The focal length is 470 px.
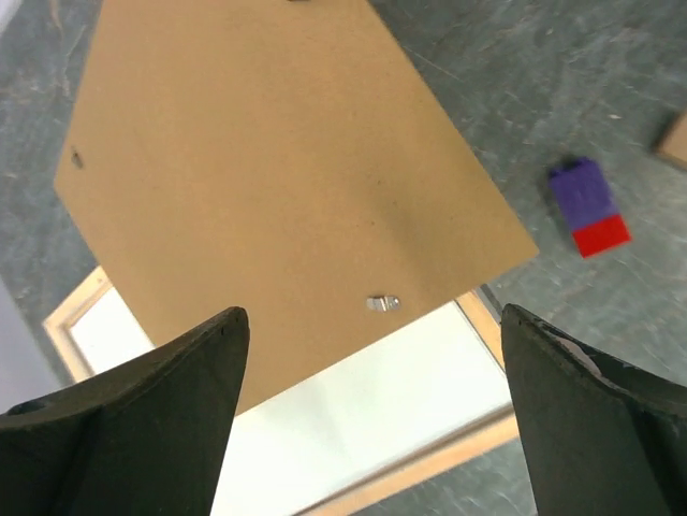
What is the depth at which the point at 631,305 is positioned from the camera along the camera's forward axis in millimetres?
310

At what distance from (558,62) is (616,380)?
0.296 meters

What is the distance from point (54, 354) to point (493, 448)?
514 mm

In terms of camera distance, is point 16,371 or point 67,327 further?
point 16,371

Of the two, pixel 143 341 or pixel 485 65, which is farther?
pixel 143 341

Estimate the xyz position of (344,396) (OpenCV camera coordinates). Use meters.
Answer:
(0.001, 0.124, 0.418)

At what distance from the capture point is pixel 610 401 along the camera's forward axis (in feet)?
0.249

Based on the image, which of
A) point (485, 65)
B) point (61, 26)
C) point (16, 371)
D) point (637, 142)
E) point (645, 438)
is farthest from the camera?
point (16, 371)

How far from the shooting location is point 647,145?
29.5 cm

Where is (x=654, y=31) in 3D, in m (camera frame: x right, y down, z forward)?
(0.202, -0.148, 0.286)

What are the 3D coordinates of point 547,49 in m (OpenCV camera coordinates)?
(0.143, -0.146, 0.314)

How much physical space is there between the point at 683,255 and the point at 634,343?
69 mm

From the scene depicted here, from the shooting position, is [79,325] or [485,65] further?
[79,325]

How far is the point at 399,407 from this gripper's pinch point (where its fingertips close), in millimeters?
273

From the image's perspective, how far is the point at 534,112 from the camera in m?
0.323

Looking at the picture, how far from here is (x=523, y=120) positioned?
0.326 m

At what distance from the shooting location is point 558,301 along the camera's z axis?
33.1 cm

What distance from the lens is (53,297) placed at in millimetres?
568

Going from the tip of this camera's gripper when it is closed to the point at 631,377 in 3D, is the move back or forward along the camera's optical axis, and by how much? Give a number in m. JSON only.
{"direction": "back", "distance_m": 0.065}

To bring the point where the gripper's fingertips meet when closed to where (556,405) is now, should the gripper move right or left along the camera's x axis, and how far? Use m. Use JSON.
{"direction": "right", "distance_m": 0.038}

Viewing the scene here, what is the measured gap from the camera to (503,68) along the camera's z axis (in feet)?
1.076

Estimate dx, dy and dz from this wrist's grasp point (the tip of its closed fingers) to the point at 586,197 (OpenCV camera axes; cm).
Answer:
(14.7, -5.8, 13.8)

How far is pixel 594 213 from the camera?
286 millimetres

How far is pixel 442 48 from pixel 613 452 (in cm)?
33.2

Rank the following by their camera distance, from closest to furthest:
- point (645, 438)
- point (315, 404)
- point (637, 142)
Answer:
1. point (645, 438)
2. point (637, 142)
3. point (315, 404)
